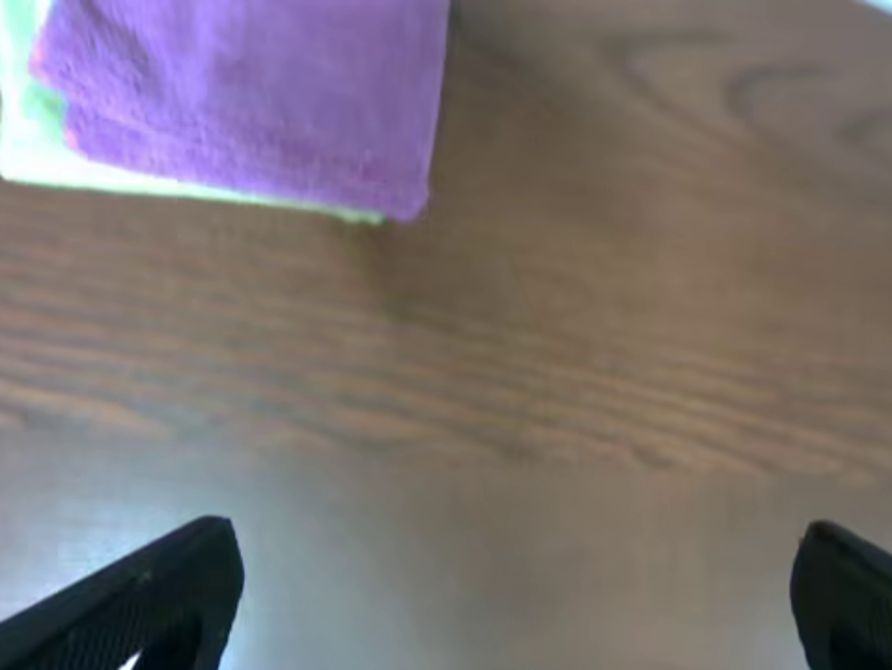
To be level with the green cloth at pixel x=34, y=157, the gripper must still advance 0.17m.
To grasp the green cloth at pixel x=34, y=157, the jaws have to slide left.
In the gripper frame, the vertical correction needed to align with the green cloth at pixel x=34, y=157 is 0.03m up.
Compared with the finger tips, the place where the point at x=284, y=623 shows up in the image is lower.
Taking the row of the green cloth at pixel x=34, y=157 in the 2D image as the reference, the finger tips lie below it.
